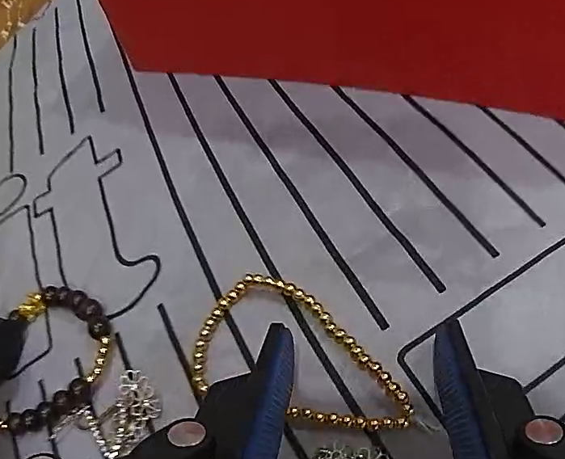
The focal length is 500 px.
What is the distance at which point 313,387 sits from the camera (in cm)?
12.9

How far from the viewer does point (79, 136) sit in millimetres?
221

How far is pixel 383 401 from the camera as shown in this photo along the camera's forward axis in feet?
0.399

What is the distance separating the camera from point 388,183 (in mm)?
157

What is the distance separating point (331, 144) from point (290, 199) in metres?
0.026

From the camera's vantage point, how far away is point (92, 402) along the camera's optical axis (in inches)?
5.73

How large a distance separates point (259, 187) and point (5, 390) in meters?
0.121

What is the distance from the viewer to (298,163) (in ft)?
0.565

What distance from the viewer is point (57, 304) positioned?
170mm

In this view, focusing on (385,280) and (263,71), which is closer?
(385,280)

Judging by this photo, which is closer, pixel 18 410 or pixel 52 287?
pixel 18 410

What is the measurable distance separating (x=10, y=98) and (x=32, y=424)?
20.2cm

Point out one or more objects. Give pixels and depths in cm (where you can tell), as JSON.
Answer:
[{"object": "red box", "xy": [387, 28], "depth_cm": 15.4}, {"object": "gold bead bracelet", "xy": [330, 351]}]

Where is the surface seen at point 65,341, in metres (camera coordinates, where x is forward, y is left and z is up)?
(0.160, 0.077, -0.039)

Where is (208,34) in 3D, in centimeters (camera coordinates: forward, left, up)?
(19.4, 3.2, 7.9)

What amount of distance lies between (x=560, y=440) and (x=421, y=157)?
0.360ft

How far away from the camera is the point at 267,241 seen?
15.8 cm

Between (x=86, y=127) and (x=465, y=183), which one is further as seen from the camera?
(x=86, y=127)
